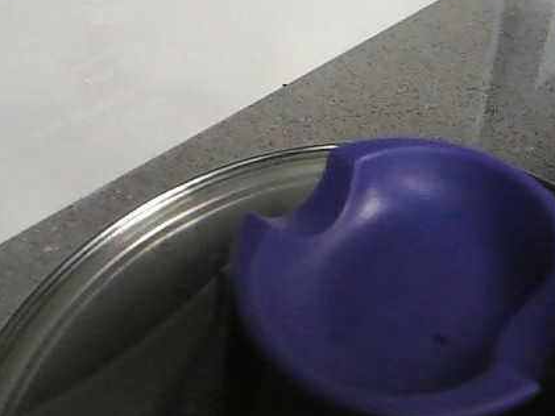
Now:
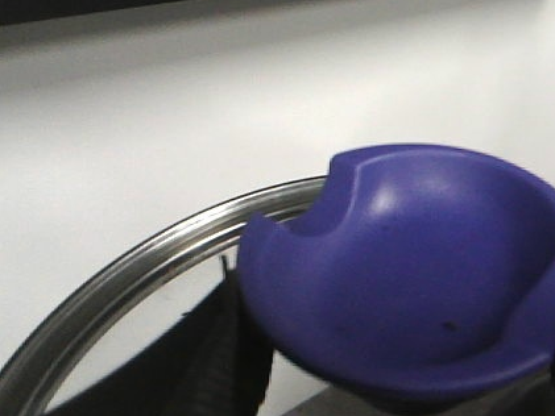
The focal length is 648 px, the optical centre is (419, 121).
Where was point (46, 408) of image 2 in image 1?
on the gripper
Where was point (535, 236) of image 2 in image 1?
moved
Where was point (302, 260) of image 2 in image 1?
moved
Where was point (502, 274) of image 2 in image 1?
moved
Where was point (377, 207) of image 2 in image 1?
moved
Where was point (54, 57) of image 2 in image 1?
out of view
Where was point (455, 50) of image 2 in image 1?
out of view
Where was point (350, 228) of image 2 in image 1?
moved
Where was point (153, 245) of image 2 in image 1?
moved
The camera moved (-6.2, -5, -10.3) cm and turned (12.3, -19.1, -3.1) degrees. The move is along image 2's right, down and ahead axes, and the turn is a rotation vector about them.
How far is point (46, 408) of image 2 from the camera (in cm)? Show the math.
Match in image 1: it moves with the camera, so can't triangulate
Estimated depth ~ 6.7 cm
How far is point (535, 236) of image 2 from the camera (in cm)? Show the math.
Match in image 1: it moved, so can't triangulate
Estimated depth ~ 12.3 cm
